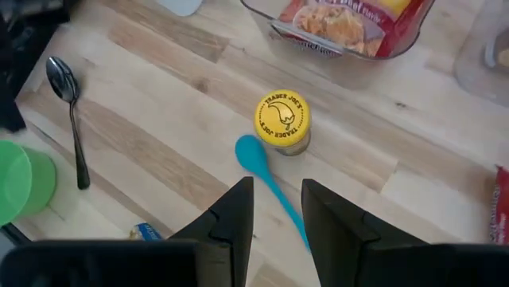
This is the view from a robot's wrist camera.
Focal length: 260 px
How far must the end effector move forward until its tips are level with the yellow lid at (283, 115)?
116 mm from the fingertips.
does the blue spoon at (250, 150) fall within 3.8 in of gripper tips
no
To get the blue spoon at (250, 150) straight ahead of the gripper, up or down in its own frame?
Shift down.
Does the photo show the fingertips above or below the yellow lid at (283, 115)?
In the photo, the fingertips are below the yellow lid at (283, 115).
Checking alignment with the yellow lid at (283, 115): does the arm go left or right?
My answer: right.
